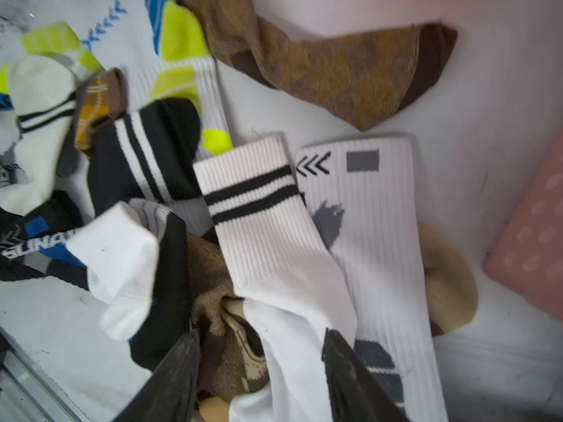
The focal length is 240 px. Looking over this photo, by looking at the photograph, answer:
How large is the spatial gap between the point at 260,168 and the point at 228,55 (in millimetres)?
87

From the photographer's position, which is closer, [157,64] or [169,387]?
[169,387]

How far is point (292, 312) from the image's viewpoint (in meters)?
0.151

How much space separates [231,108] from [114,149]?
10.5cm

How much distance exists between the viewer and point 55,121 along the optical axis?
0.710ft

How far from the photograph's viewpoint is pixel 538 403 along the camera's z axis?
6.56 inches

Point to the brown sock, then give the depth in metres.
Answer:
(216,285), 0.167 metres

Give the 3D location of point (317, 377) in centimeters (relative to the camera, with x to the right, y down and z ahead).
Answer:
(2.1, 9.5, 14.6)

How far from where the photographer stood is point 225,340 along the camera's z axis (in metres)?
0.165

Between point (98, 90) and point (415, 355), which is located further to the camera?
point (98, 90)

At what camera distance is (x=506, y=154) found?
170 mm

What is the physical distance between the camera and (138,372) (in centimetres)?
22.7

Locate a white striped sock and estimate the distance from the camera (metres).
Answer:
(260,219), 0.181 metres

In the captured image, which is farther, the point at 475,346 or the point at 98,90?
the point at 98,90

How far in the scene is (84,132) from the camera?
7.67 inches

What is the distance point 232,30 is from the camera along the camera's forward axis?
0.571ft

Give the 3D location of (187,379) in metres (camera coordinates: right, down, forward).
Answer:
(-0.032, 0.053, 0.077)

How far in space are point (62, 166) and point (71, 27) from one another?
0.414 feet

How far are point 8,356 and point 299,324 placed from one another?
39.2cm
